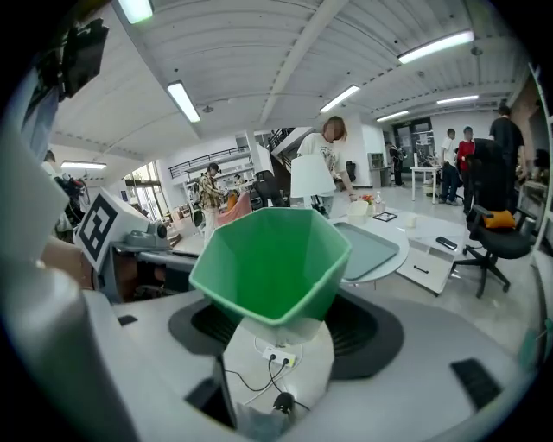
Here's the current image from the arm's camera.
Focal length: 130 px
| depth to the spot at <302, 157> (metres) | 0.51 |
| depth to the spot at <347, 127> (metres) | 4.02 |
| depth to the spot at <368, 197> (metres) | 1.23 |
| depth to the spot at <330, 155> (metres) | 1.16 |
